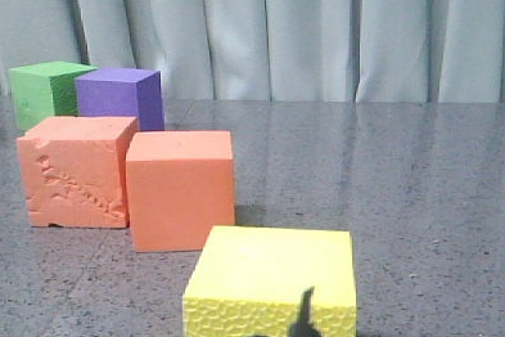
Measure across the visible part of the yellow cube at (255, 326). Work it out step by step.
Actual size: about 5.9 cm
Opposite edges: (185, 330), (354, 322)
Size in pixels = sqrt((354 - 185)^2 + (330 - 322)^2) = 169 px
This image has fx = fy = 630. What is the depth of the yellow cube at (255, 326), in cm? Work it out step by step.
Depth = focal length * actual size / size in pixels = 630 * 5.9 / 169 = 22.0 cm
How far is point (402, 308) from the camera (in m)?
0.33
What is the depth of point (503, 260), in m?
0.38
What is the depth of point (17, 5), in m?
0.73
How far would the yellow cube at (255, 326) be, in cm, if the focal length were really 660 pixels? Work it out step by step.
Depth = focal length * actual size / size in pixels = 660 * 5.9 / 169 = 23.0 cm
